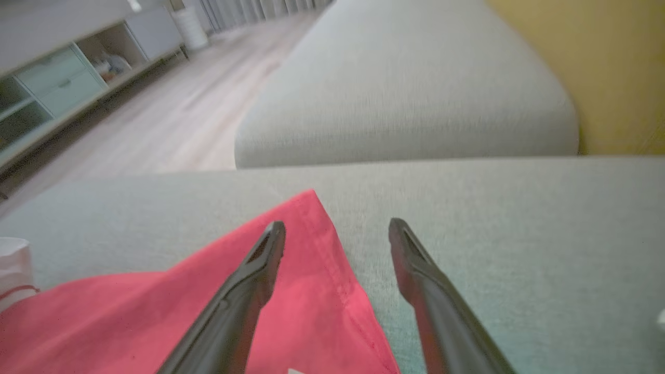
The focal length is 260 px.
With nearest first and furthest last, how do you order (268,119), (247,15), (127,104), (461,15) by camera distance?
1. (268,119)
2. (461,15)
3. (127,104)
4. (247,15)

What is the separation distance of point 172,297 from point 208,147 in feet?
3.868

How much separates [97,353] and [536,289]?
238mm

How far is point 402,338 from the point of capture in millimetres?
134

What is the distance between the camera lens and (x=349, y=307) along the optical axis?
14.6 centimetres

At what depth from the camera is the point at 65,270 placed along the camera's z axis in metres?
0.233

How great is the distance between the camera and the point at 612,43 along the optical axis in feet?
0.978

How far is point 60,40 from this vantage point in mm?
1727

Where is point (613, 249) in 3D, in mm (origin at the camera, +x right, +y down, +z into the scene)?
(166, 25, 144)

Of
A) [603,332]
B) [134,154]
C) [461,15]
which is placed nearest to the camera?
[603,332]

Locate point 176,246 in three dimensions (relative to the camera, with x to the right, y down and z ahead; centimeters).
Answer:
(-13.7, 3.4, 22.2)

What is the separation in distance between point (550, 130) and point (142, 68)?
9.249 feet

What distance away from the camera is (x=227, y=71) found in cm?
190.4

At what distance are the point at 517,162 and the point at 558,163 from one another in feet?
0.100

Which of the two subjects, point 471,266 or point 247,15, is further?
point 247,15

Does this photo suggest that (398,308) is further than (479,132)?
No

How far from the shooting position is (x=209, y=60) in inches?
90.92

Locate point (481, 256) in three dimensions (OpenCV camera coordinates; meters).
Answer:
(0.092, 0.030, 0.158)

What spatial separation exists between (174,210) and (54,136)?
250.5 centimetres

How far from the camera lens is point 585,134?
34.4 centimetres

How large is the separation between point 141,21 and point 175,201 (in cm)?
268.1

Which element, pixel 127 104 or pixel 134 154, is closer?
pixel 134 154

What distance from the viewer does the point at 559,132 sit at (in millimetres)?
323
